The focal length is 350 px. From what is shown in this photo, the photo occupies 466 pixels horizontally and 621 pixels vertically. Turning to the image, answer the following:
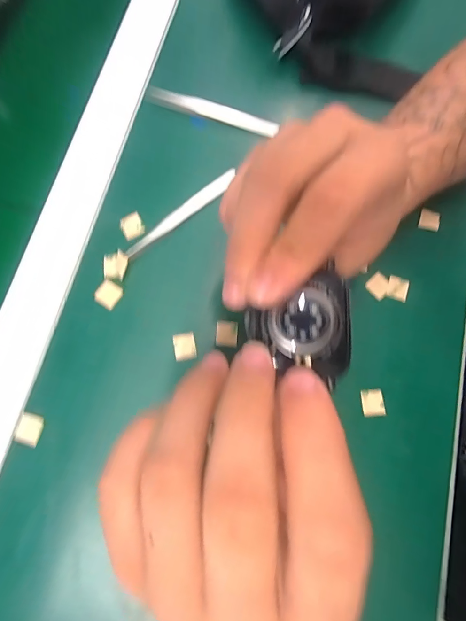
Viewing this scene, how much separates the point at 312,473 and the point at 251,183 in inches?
3.69

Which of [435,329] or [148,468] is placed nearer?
[148,468]

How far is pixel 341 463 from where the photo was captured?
0.09m

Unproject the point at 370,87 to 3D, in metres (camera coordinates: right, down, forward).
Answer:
(0.121, -0.197, 0.313)

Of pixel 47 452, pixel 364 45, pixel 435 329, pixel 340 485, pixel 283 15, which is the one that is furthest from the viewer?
pixel 364 45

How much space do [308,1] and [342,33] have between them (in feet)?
0.15

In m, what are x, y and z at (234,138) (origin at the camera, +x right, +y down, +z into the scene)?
(0.001, -0.145, 0.298)

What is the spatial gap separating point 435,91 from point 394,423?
0.737ft

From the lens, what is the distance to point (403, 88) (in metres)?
0.31

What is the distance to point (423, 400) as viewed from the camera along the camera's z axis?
0.832ft

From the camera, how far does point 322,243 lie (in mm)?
120

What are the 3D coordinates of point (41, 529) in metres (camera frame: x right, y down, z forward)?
(-0.126, 0.144, 0.234)

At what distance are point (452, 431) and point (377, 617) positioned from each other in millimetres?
128

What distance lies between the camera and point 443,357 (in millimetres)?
262

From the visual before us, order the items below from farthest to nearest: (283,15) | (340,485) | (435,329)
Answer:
(283,15) → (435,329) → (340,485)

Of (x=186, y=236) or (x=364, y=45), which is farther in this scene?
(x=364, y=45)

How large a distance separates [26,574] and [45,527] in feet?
0.09

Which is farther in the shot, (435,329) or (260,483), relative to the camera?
(435,329)

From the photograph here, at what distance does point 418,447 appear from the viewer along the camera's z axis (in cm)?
24.7

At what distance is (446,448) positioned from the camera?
24.7 cm

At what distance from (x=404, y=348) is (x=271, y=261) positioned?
187mm

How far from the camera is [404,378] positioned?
25.7 centimetres

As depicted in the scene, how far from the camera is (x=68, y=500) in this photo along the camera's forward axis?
24.5 centimetres
